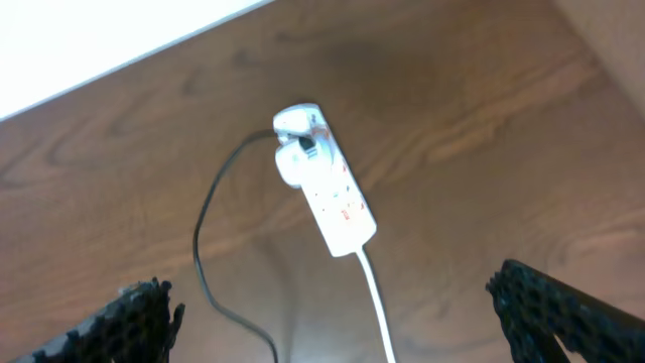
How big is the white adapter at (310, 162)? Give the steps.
Physical size ≈ 21.2 cm
Opposite edges: (284, 109), (355, 251)
Size in pixels = sqrt((355 - 284)^2 + (251 - 109)^2) = 159 px
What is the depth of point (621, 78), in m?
0.44
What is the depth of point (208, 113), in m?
0.49
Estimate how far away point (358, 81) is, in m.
0.48
